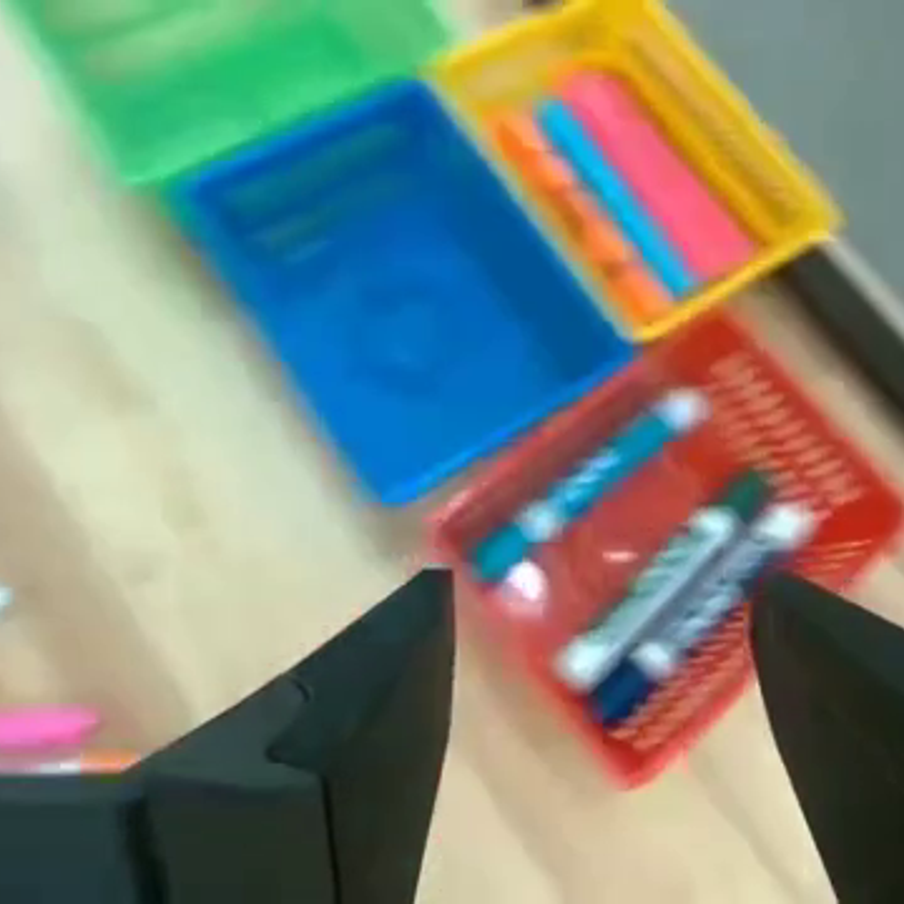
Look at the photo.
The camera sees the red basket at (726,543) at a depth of 0.333m.
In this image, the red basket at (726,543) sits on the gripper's right.
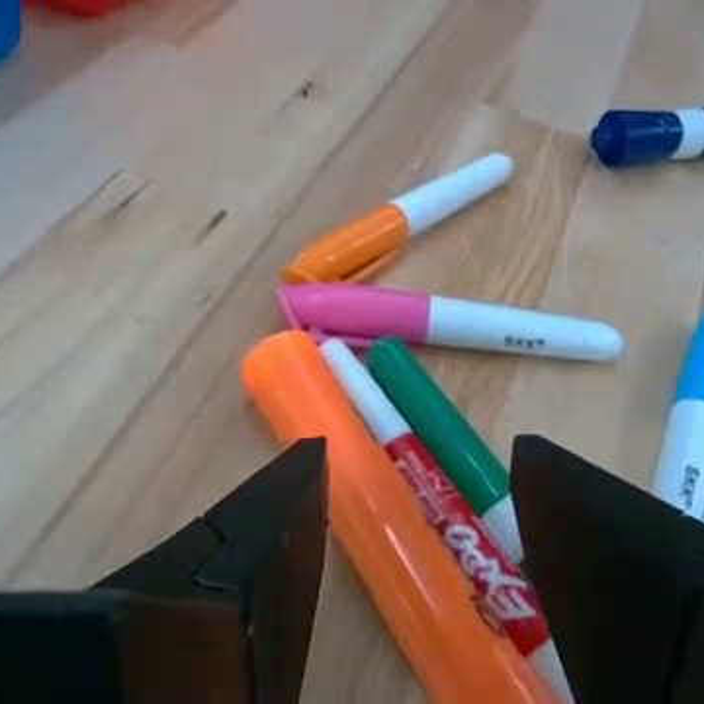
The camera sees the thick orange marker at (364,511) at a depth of 0.119m.
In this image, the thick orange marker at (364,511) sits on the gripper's left.
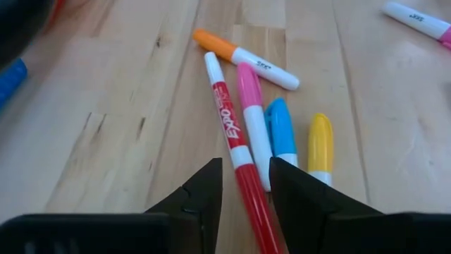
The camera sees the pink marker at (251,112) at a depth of 0.139m.
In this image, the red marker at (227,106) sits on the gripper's left.
